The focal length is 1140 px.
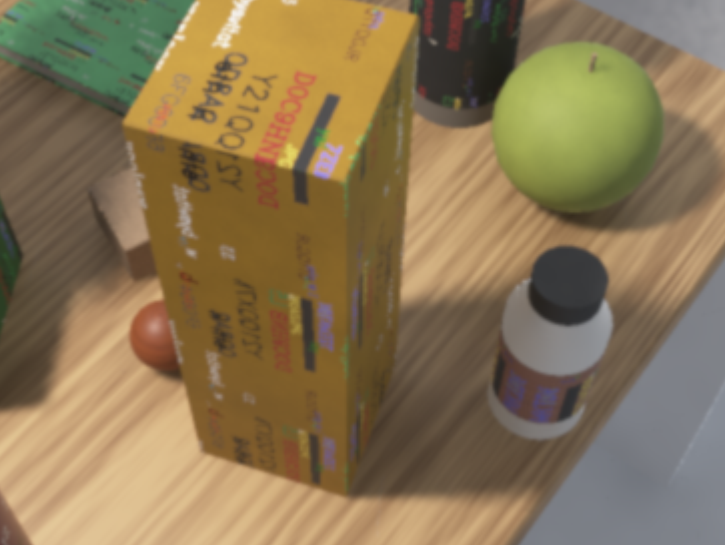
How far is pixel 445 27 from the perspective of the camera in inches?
22.32

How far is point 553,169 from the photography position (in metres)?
0.540

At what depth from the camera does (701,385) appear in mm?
1218

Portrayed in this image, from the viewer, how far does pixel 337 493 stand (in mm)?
493

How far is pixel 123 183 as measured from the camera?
1.844 feet

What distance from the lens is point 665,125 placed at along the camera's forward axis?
2.049 feet

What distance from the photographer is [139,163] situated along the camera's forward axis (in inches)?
13.62

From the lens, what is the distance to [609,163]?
535 mm
